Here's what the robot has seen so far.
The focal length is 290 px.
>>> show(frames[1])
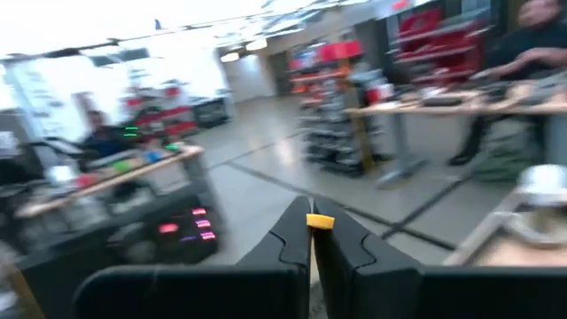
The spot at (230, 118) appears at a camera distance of 476 centimeters.
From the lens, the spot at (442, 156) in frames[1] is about 311 centimeters away.
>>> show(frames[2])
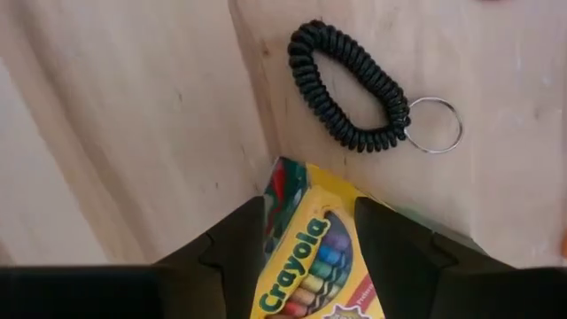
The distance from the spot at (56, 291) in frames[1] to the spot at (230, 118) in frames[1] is 342 centimeters.
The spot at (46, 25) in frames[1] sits 358 centimeters from the camera.
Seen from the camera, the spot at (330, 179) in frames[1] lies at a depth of 328 centimeters.
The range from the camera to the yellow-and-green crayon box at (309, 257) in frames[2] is 11 centimeters.
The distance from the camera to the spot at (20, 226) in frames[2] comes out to 14 centimeters.
